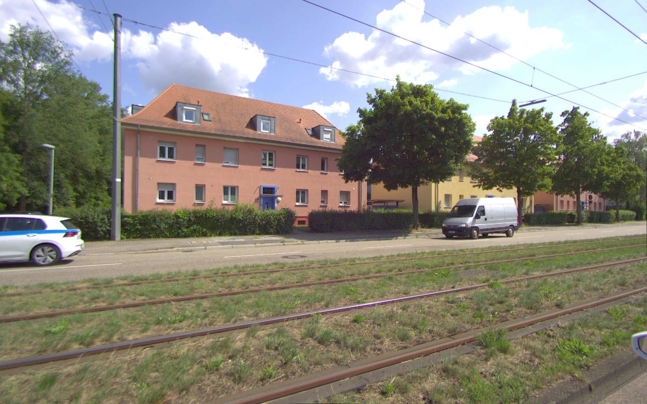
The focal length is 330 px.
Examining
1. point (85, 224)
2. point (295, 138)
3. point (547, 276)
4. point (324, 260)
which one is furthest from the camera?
point (295, 138)

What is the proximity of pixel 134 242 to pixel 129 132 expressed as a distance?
11.1 metres

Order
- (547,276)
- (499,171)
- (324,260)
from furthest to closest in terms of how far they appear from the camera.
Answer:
(499,171)
(324,260)
(547,276)

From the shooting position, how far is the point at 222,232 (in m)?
18.7

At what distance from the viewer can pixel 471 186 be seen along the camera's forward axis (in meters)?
37.7

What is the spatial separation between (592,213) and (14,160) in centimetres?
7150

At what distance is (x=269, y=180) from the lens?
27.4 meters

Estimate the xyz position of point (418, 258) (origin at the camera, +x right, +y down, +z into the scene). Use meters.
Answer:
(2.30, 1.30, 8.27)

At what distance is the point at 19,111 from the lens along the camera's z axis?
37494mm

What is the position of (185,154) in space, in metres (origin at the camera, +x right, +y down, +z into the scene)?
(-10.17, -3.52, 24.09)

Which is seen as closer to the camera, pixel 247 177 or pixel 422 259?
pixel 422 259

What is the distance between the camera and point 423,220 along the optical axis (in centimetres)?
2901

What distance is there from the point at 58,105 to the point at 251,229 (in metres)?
34.0

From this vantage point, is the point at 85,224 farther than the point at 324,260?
Yes

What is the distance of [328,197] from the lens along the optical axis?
100.0 feet

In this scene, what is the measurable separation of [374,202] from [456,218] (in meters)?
14.8

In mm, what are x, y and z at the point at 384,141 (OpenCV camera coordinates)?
(3673, -3777, 20799)

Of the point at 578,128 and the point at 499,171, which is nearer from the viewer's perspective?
the point at 499,171

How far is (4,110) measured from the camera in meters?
39.5

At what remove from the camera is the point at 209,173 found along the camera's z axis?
2496 cm

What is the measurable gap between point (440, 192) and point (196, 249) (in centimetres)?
2793

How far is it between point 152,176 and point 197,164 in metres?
3.12

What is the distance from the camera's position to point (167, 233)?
17634 mm
